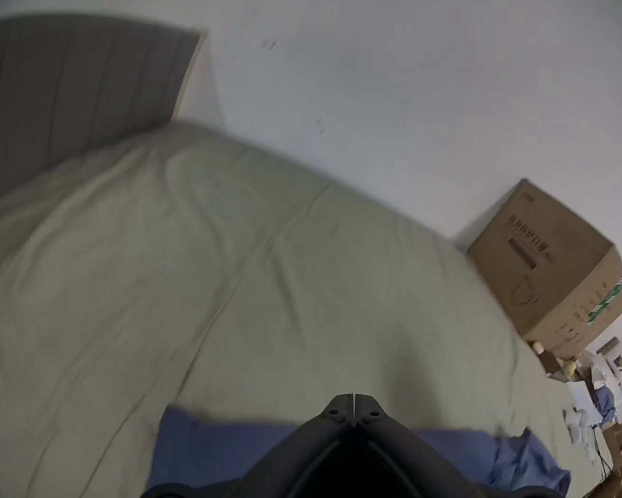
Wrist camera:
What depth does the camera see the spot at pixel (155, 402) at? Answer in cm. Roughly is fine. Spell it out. Twenty-two centimetres
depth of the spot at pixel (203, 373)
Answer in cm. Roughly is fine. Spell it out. Twenty-seven centimetres
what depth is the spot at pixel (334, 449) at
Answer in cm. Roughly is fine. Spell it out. Seven centimetres
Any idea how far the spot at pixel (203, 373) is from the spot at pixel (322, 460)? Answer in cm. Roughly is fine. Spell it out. Twenty-five centimetres
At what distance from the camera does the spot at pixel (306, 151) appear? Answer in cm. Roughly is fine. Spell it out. One hundred six centimetres
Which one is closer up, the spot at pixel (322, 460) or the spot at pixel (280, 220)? The spot at pixel (322, 460)
